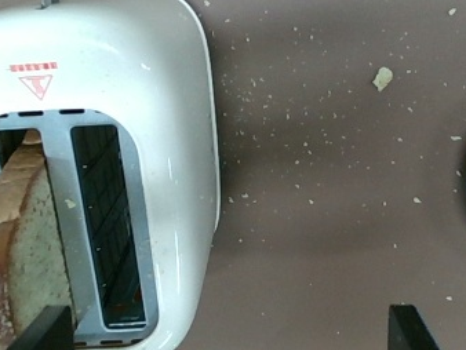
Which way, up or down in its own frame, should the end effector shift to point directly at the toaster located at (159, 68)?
The gripper should go up.

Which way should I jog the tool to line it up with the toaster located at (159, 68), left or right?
The toaster located at (159, 68)? left.

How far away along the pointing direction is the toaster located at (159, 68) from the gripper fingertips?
Roughly 124 millimetres.

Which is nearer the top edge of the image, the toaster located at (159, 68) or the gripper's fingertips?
The toaster located at (159, 68) is nearer the top of the image than the gripper's fingertips.

